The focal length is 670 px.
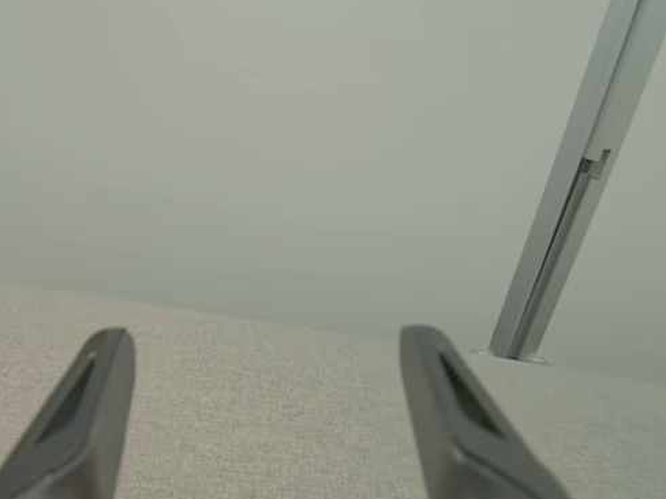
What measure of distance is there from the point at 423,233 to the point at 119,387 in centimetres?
70.3

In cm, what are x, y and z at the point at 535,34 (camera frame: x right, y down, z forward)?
(20.5, -21.9, 70.6)

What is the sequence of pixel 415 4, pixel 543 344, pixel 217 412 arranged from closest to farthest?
pixel 217 412
pixel 415 4
pixel 543 344

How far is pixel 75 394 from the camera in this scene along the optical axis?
8.6 cm

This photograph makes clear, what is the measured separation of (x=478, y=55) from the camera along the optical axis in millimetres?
709

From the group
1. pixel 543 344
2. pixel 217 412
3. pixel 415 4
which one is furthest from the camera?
pixel 543 344

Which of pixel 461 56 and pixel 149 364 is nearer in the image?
pixel 149 364

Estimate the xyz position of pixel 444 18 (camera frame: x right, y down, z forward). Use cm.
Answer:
(11.1, -23.3, 69.0)

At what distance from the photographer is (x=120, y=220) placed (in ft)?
2.43

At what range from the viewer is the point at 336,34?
27.00 inches

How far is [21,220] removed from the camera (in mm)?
730

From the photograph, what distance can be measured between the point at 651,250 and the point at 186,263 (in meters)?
0.55

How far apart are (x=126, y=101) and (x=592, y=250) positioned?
560mm

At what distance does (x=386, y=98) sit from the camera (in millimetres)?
716

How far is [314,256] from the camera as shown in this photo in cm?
77.8

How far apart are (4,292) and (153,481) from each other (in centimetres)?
23.9

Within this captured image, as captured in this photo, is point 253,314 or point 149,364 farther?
point 253,314

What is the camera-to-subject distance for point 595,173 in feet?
2.58

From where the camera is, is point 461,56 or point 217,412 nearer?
point 217,412

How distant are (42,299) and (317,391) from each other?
0.21 m

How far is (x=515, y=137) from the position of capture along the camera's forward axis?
74.7cm

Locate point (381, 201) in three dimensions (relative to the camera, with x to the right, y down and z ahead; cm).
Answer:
(5.2, -5.3, 76.0)

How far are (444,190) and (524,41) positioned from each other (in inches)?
6.85
